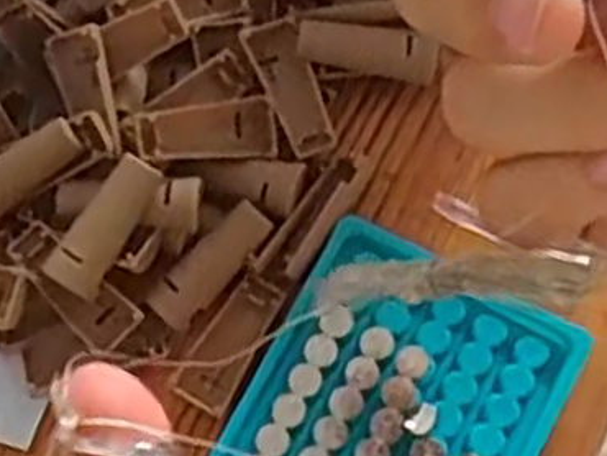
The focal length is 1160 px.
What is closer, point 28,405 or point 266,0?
point 28,405

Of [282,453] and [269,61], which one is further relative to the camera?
[269,61]

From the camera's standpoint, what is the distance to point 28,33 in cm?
39.1

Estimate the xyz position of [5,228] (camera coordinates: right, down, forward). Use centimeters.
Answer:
(-10.4, 0.0, 40.1)

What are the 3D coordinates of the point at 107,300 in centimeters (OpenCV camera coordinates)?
(-6.8, 2.5, 39.7)

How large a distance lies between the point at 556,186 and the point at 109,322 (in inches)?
9.61

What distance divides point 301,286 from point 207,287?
0.110 ft

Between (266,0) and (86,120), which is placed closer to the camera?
(86,120)

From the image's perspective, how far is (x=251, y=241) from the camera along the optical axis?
398mm

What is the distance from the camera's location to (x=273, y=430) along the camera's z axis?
0.385 m

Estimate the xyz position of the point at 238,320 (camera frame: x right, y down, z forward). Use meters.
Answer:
(-0.023, 0.033, 0.404)

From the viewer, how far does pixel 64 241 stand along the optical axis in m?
0.381

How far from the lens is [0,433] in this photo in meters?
0.391

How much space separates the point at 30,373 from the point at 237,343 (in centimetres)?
7.2

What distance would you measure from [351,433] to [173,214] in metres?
0.096

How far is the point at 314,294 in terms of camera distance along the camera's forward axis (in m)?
0.397

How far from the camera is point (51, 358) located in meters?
0.390

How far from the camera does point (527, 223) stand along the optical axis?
185 millimetres

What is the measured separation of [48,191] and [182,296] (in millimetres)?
59

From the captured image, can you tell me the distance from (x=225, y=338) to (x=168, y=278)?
0.097 ft

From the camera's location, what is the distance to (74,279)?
1.252 feet
